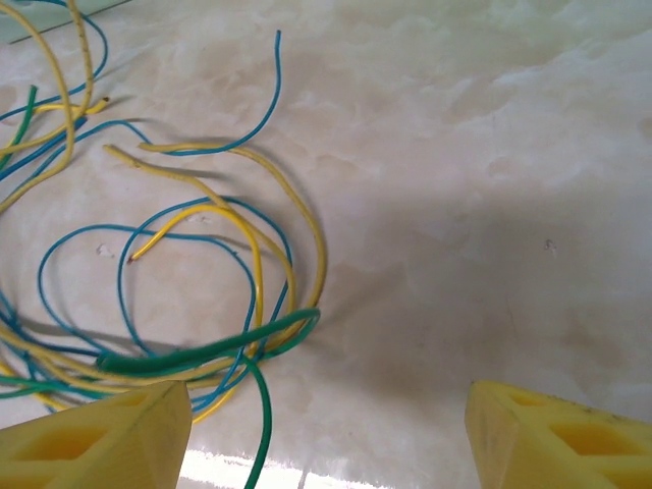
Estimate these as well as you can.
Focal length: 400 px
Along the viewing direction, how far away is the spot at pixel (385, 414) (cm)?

15.3 centimetres

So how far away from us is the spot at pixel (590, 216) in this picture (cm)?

14.5 centimetres

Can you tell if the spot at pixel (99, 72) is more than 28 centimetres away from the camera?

no

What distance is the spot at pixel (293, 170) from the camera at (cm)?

17.9 centimetres

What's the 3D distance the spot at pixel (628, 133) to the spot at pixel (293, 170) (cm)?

13.0 centimetres

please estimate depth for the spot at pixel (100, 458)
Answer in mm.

61 millimetres

